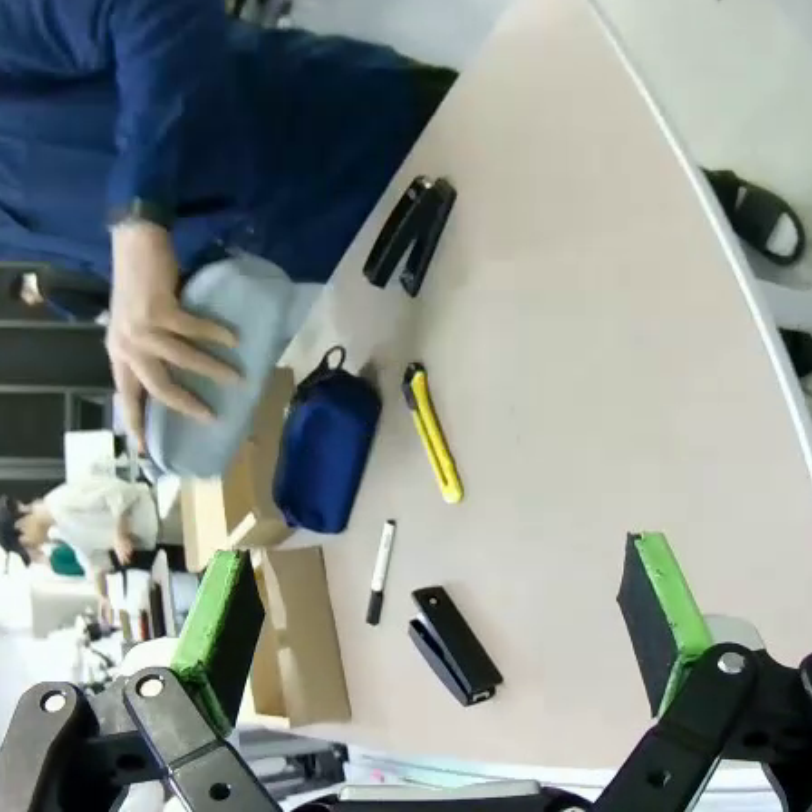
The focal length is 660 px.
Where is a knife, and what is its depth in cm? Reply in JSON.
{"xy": [432, 435], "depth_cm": 61.0}
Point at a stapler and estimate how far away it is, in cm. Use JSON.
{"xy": [455, 644], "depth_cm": 54.7}
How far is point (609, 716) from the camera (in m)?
0.41
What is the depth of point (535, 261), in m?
0.49
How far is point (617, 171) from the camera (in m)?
0.42
